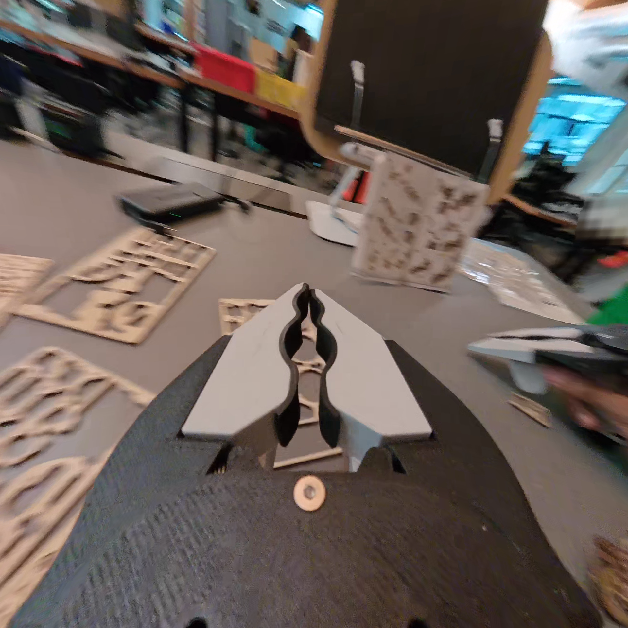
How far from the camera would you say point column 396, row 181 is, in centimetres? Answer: It's 35.1 cm away.
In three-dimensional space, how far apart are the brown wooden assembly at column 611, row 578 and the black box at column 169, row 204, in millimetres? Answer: Just about 513 mm.
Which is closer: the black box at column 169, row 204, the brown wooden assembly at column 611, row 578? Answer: The brown wooden assembly is closer to the camera.
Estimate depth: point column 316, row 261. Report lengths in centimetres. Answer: It's about 39.1 cm away.
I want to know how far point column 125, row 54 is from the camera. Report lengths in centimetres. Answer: 126.7 cm from the camera.
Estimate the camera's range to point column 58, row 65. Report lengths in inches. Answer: It's about 51.6 in away.
